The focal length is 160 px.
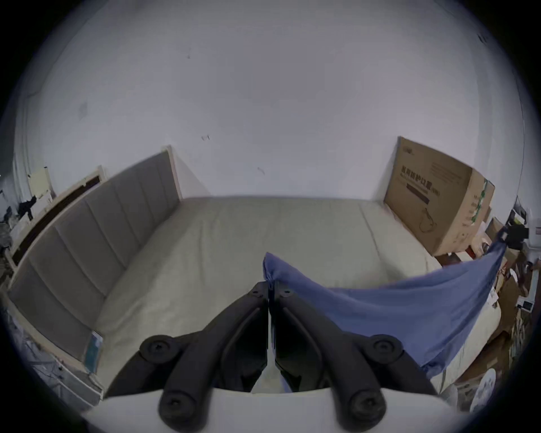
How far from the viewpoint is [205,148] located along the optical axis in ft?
2.86

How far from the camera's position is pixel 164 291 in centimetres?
43.5

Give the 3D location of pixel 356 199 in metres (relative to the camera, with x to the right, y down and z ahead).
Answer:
(0.603, -0.126, 1.023)

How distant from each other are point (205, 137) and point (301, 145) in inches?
22.61

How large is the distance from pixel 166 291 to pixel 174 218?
49.6cm

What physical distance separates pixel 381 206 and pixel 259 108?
1009mm

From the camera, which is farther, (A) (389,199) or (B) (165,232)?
(A) (389,199)

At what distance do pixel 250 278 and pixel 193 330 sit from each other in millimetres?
251

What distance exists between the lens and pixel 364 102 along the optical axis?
2.241 ft

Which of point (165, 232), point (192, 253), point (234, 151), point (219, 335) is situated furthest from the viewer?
point (234, 151)

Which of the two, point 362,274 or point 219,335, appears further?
point 362,274

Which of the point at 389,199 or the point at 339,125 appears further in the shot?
the point at 389,199

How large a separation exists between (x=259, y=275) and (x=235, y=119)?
2.651 ft

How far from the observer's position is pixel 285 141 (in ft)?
2.81

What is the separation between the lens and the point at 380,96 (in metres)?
0.64

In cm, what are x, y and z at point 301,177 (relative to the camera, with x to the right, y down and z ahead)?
(19.6, -25.2, 97.5)

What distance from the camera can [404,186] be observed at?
31.25 inches

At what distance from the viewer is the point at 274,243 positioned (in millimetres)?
658

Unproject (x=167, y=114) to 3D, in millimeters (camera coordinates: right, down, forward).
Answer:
(-644, -637, 725)

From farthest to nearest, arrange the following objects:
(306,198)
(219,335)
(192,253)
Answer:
1. (306,198)
2. (192,253)
3. (219,335)

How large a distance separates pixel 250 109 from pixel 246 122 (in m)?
0.08

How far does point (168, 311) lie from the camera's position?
1.237 ft

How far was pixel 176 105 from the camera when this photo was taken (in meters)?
0.70
